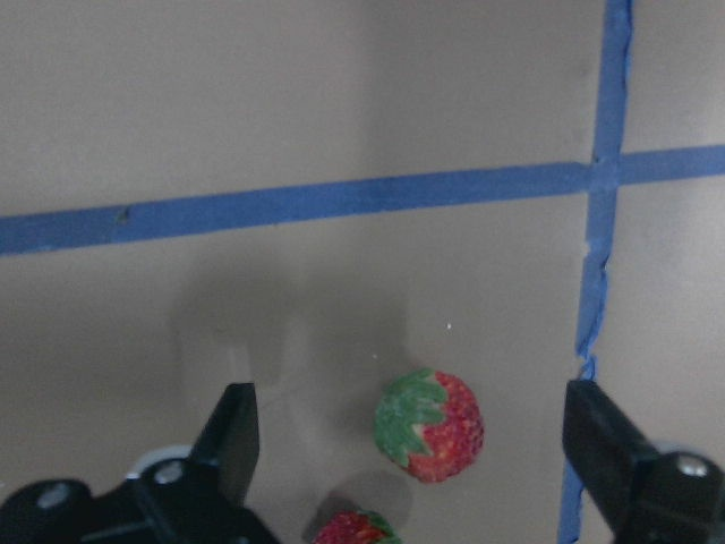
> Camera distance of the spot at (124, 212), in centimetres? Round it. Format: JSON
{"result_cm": 13}
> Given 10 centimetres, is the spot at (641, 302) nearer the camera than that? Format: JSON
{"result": false}
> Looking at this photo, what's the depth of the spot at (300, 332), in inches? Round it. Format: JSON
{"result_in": 6}
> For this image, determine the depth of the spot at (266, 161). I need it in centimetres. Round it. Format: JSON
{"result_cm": 14}
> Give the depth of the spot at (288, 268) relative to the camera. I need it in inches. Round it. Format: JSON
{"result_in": 6}
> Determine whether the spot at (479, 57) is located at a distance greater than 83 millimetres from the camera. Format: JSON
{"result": true}
